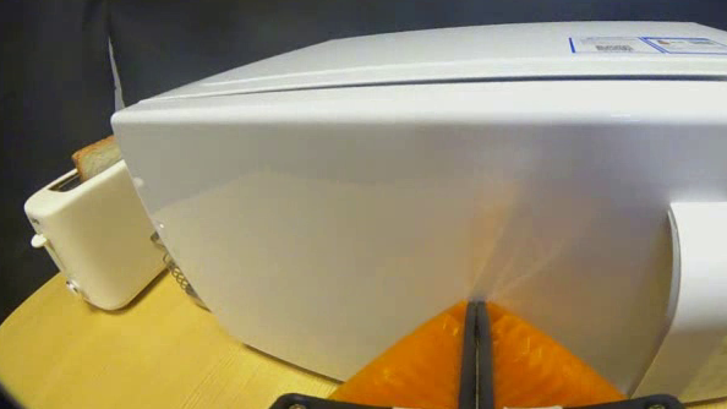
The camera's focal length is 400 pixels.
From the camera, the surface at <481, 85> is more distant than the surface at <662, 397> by 0.049m.
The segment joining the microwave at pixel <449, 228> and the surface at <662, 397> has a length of 0.086m.
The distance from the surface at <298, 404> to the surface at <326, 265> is 0.090m.
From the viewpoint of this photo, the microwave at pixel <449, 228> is 0.126m away.
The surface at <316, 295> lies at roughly 0.194m from the camera.
